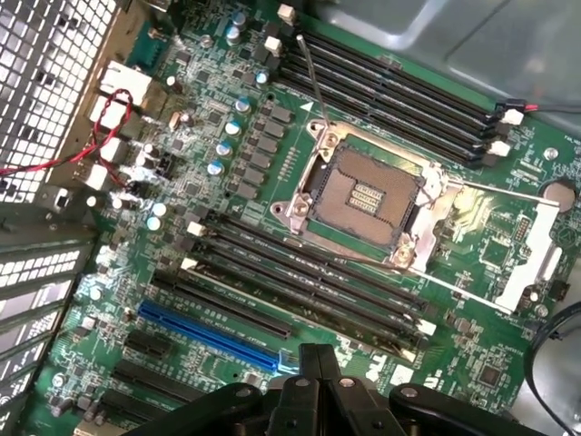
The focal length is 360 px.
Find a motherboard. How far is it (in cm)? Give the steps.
Location: (398, 231)
Endpoints: (87, 204), (553, 305)
Apparent size = √((553 − 87)² + (305 − 204)²) = 477 px
Actual size ≈ 29.8 cm
Depth = focal length × actual size / apparent size = 360 × 29.8 / 477 = 22.5 cm
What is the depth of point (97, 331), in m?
0.222
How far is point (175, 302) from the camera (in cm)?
22.3
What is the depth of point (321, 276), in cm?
22.1
